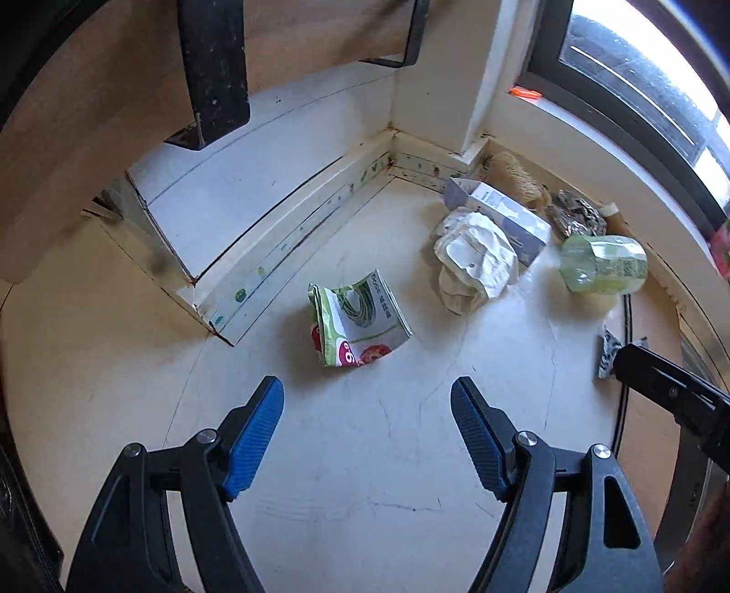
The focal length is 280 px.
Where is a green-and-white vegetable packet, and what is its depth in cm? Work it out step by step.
Location: (358, 324)
Edges: (311, 329), (399, 310)
Span in pixels = √((399 - 311)² + (329 - 310)²) = 90 px
True span ≈ 5.8 cm
Depth = focal length · true span / span in pixels = 280 · 5.8 / 90 = 18.0 cm
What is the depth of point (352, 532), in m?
0.132
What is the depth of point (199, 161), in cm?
11.8
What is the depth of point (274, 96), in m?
0.131
